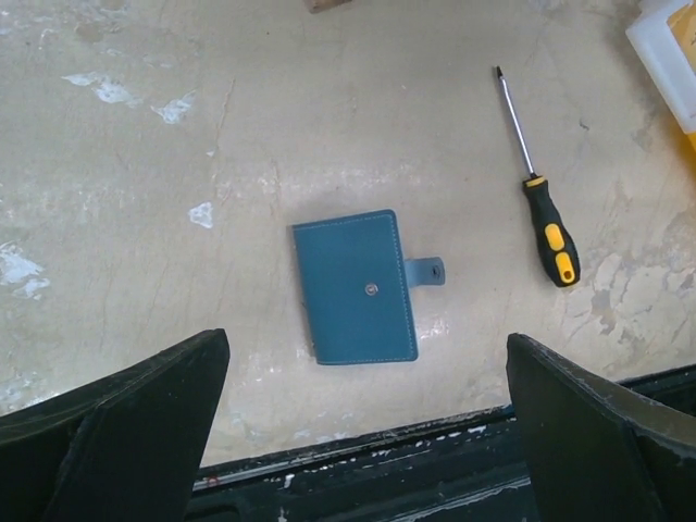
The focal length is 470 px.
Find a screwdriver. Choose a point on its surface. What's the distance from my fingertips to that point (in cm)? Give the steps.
Where the fingertips would meet: at (364, 342), depth ≈ 14.8 cm
Screwdriver: at (557, 250), depth ≈ 40.3 cm
Forward = object depth - fingertip depth = 40.3 - 14.8 = 25.5 cm
Right of the fingertips ≈ 15.2 cm
Down from the fingertips ≈ -3.7 cm
Straight-line distance = sqrt(forward^2 + right^2 + down^2) = sqrt(25.5^2 + 15.2^2 + (-3.7)^2) = 29.9 cm
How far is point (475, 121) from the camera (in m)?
0.39
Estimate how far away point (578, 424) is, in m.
0.09
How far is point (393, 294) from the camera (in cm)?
31.5
